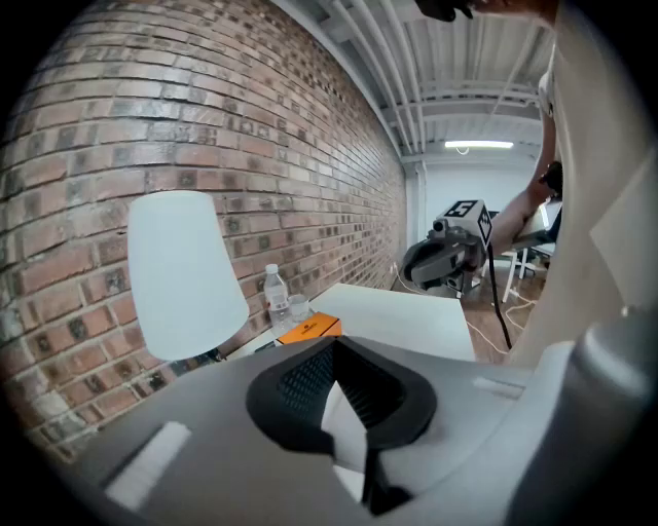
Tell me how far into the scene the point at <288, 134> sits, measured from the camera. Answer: Estimated at 49.4 cm.
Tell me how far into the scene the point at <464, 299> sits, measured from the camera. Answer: Estimated at 174.2 cm.
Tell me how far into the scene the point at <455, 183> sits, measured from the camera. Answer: Estimated at 264.7 cm.
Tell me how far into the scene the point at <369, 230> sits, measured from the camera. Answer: Estimated at 126.1 cm.
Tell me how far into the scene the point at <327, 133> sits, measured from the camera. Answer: Estimated at 69.6 cm.
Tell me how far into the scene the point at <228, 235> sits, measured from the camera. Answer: Estimated at 37.1 cm.
